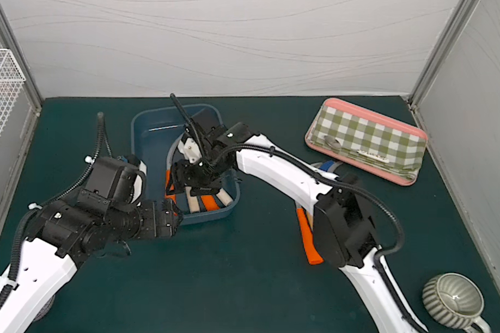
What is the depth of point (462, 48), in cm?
107.2
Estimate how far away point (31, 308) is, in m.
0.462
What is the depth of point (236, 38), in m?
1.104
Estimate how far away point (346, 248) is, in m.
0.602
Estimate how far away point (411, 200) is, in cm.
103.0
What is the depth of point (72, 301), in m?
0.872
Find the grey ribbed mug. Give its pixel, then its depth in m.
(455, 299), 0.849 m
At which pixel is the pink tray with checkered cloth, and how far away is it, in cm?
(371, 140), 113.2 cm
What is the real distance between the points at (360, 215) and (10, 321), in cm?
49.2
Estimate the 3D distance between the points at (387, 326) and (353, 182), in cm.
25.3
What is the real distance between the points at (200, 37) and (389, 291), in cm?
77.5
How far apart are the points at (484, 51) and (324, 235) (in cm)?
71.5
